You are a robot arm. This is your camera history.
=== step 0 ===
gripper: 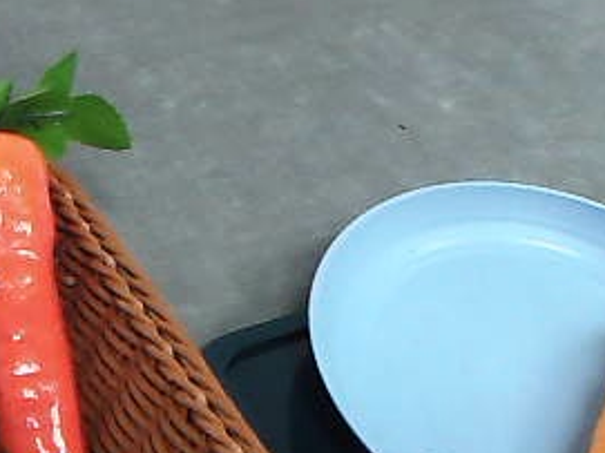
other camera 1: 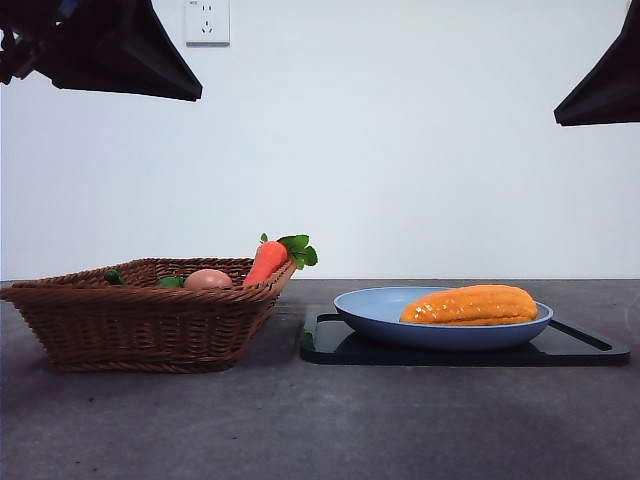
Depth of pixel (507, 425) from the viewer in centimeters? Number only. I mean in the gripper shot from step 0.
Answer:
39.4
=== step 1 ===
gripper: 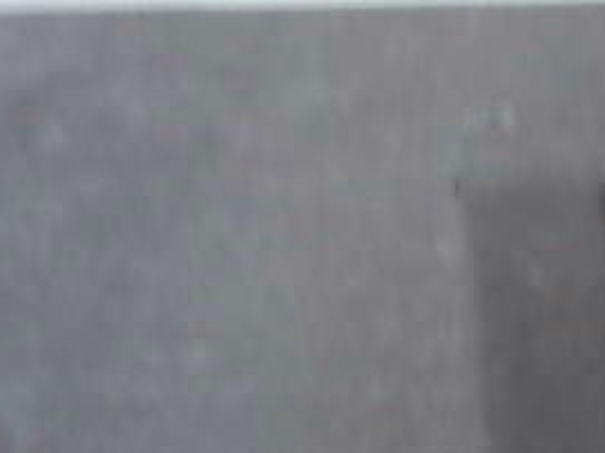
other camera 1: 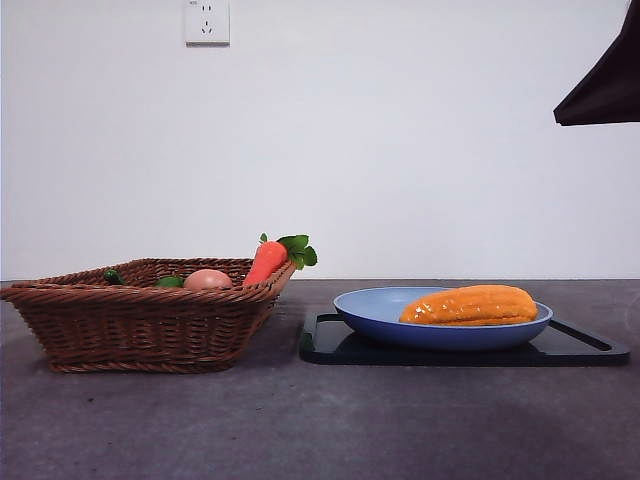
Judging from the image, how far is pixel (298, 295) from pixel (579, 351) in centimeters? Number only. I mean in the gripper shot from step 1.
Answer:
11.1
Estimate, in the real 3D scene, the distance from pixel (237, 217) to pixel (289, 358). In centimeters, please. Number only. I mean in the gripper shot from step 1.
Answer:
10.9
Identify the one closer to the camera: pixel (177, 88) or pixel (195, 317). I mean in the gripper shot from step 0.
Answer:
pixel (195, 317)
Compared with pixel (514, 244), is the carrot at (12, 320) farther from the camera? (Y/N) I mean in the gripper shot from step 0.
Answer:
N
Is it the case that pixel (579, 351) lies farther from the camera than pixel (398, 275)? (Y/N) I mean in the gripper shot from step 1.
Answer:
N
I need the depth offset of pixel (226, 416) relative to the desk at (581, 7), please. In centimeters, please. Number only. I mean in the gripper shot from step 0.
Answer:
-40.2
